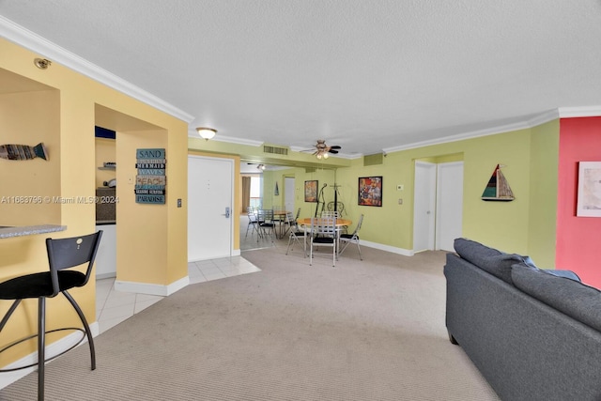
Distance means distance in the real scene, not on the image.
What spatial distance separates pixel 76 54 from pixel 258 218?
17.6ft

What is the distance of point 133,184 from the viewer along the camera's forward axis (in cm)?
315

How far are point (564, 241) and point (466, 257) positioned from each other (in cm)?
206

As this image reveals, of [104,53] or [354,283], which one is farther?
[354,283]

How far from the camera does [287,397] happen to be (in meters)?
1.60

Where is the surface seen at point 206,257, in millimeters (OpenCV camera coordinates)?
(-1840, 1117, 4879)

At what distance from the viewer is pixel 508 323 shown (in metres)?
1.46

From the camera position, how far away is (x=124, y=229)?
10.5ft

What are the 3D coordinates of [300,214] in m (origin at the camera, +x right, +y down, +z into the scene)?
(-0.02, 0.50, 8.80)

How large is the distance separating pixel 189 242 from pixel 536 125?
5.71 m

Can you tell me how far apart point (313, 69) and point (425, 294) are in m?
3.07

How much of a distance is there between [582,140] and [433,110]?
69.9 inches

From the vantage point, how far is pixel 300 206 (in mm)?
8750

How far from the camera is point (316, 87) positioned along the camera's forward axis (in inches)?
97.2

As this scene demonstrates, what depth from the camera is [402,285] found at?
3.61 m

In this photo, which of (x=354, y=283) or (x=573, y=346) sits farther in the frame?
(x=354, y=283)

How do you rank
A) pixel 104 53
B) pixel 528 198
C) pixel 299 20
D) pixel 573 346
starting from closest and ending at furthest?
1. pixel 573 346
2. pixel 299 20
3. pixel 104 53
4. pixel 528 198

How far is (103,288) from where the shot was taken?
329cm

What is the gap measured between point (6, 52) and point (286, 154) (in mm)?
4096

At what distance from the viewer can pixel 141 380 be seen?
5.65 feet

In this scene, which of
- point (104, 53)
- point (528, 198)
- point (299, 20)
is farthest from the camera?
point (528, 198)

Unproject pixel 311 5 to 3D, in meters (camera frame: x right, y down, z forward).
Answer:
(0.06, -1.09, 1.39)

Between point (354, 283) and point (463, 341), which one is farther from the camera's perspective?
point (354, 283)
